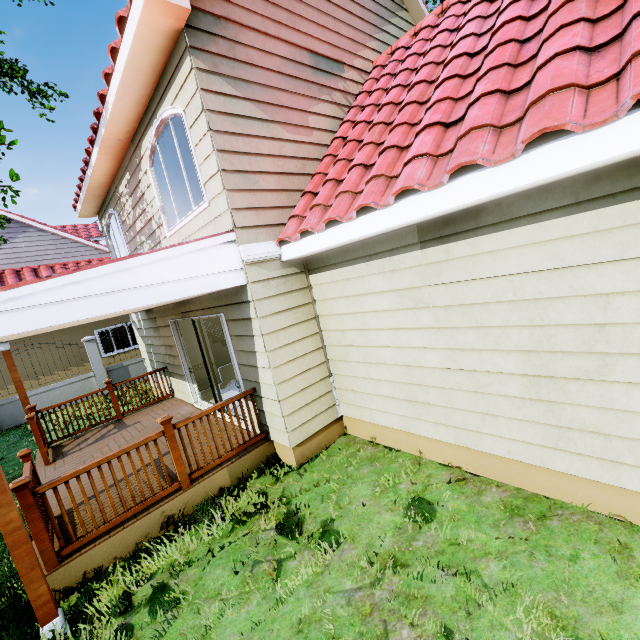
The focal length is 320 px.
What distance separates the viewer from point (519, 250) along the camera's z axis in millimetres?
2920

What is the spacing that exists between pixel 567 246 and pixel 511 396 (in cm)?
155

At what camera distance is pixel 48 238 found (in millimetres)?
16953

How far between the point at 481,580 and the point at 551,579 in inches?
20.6

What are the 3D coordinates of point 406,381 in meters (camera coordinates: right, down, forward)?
(1.15, 0.82, 4.24)

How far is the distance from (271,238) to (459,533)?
13.7 feet

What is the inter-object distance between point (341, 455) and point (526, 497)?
92.3 inches

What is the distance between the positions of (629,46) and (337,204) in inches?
98.8

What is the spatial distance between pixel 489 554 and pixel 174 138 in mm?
6514

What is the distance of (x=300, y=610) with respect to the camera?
9.05ft

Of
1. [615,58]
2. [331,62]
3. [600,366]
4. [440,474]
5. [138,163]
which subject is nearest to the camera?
[615,58]

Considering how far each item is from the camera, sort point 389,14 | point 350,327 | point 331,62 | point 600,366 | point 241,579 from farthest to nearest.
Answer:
1. point 389,14
2. point 331,62
3. point 350,327
4. point 241,579
5. point 600,366

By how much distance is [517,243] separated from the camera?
2.91 m

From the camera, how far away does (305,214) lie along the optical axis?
4527 millimetres

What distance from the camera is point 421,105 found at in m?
3.89

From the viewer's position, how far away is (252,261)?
14.6ft

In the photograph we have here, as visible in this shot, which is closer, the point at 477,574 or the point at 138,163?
the point at 477,574

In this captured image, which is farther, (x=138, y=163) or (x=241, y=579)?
(x=138, y=163)

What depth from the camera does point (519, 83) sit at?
2738mm

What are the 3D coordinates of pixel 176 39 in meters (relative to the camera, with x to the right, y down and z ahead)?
(-1.84, -3.60, 4.11)

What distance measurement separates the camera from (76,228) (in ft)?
69.8

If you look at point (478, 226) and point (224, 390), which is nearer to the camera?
point (478, 226)

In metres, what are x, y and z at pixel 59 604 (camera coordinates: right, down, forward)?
(-2.71, 2.96, 3.33)
